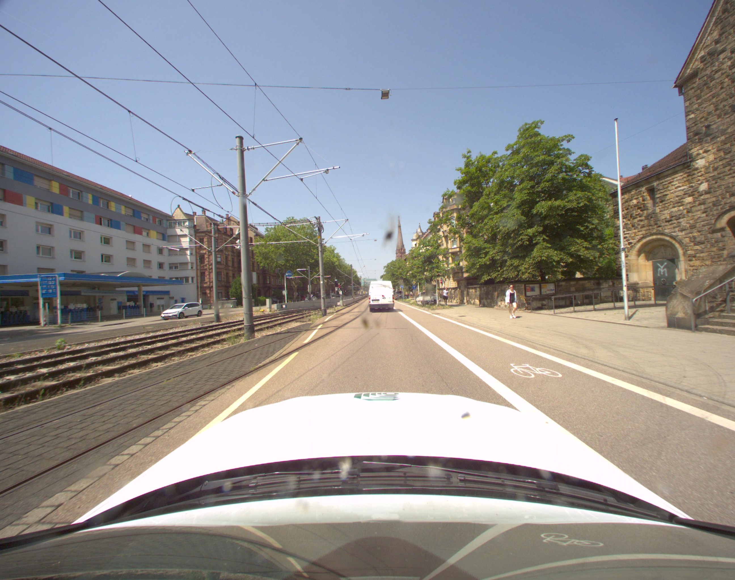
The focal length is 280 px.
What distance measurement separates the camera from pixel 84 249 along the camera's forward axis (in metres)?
38.9

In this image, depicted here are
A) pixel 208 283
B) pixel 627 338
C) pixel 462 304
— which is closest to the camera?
pixel 627 338

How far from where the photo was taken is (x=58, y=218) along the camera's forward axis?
35.9 meters

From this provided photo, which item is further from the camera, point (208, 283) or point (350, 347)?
point (208, 283)

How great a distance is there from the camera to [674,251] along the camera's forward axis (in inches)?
569

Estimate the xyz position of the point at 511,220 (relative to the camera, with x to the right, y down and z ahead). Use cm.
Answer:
(812, -390, 1609)

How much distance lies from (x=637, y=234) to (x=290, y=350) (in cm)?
1999

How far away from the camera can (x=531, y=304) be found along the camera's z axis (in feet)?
54.6

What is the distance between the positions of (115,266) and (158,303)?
1040 cm

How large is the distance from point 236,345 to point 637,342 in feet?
36.5

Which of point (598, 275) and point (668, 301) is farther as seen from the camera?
point (598, 275)

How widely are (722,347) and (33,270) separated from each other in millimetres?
55246

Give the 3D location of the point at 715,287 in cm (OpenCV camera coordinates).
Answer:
(953, -3, 764)

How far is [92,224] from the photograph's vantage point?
132 feet

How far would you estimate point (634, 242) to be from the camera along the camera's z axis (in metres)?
16.1

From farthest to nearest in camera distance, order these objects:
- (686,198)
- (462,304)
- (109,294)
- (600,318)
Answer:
1. (109,294)
2. (462,304)
3. (686,198)
4. (600,318)

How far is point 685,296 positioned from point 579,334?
312 centimetres

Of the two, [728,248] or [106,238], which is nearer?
[728,248]

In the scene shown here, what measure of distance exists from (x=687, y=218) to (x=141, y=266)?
65.8 m

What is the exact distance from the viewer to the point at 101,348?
1057 centimetres

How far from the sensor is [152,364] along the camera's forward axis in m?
6.46

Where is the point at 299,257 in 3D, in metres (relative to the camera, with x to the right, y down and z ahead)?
(-16.34, -6.82, 61.38)

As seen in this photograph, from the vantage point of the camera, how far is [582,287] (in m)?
16.8
